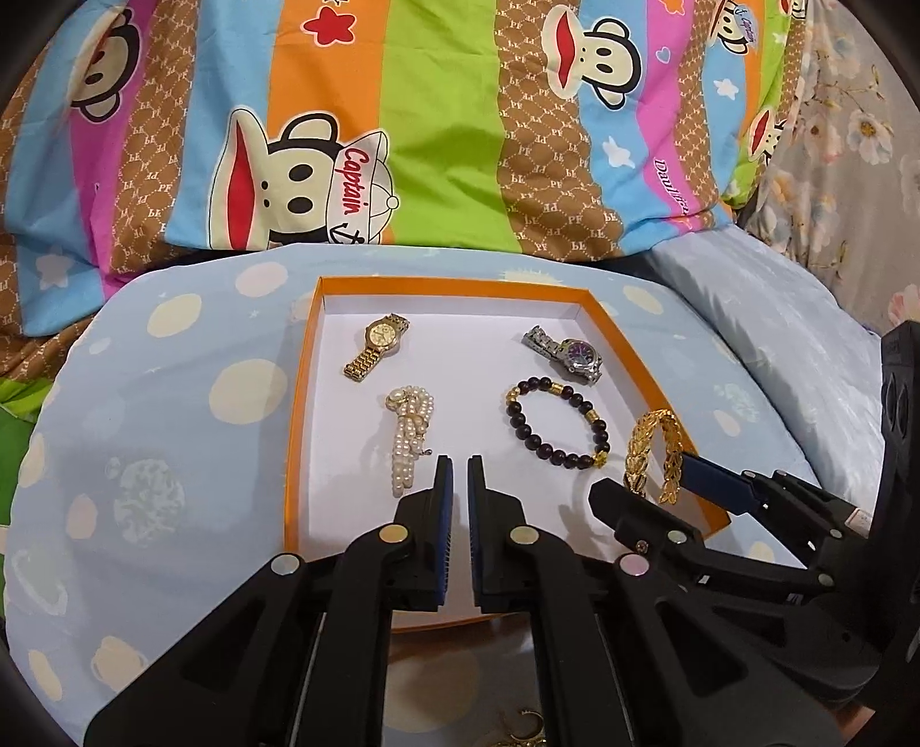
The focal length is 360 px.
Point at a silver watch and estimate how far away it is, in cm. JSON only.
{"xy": [579, 359], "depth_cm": 22.8}
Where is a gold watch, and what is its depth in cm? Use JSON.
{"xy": [381, 335], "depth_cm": 22.0}
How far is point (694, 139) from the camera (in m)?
0.481
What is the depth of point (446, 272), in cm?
30.3
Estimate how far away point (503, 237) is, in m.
0.401
